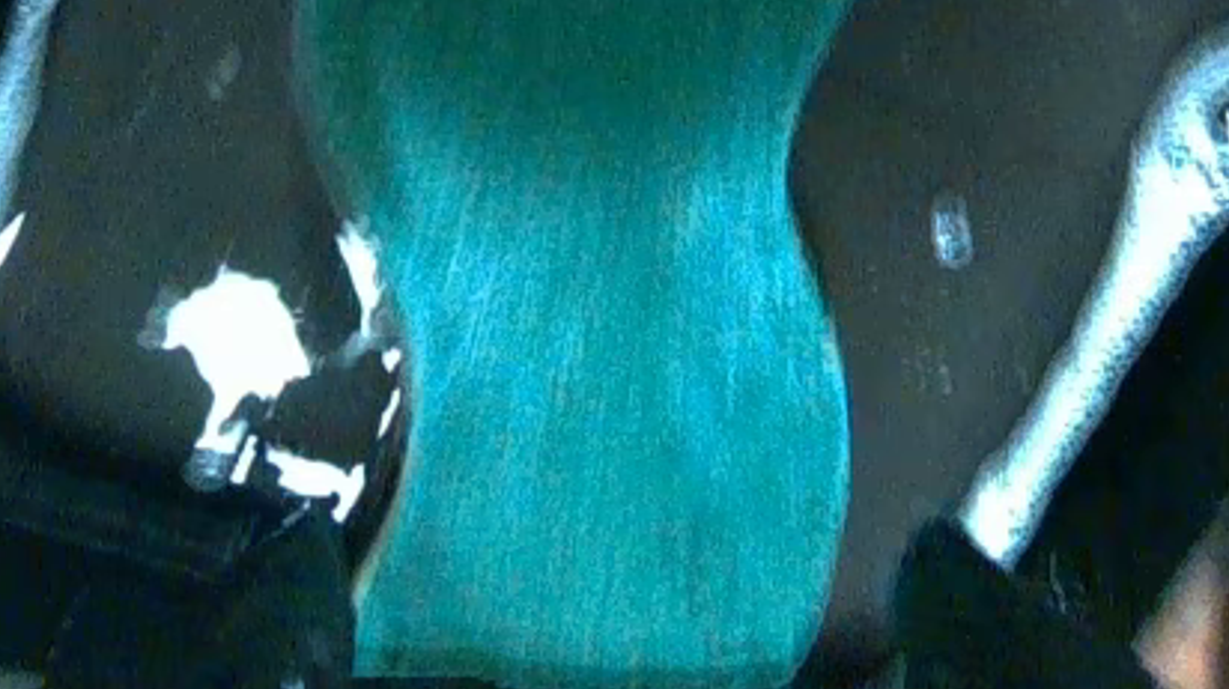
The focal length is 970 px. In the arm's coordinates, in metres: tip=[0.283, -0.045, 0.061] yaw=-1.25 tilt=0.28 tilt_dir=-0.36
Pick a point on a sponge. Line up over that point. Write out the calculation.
Sponge: at (636, 523)
Going straight down, the gripper lands at: (559, 387)
Error right in the picture: about 0.011 m
Error up in the picture: about -0.021 m
Picture right, in the arm's axes = (cos(yaw), sin(yaw)) = (cos(-1.25), sin(-1.25)) = (0.315, -0.949)
Picture up, in the arm's axes = (-sin(yaw), cos(yaw)) = (0.949, 0.315)
Move = error right * picture right + error up * picture up = 0.011 * (0.315, -0.949) + (-0.021) * (0.949, 0.315) = (-0.016, -0.017) m
New position = tip + move = (0.283, -0.045) + (-0.016, -0.017) = (0.267, -0.062) m
Distance to move = sqrt((-0.016)^2 + (-0.017)^2) = 0.023 m
Lined up before the move (within 0.02 m)? 0.023 >= 0.02, so no
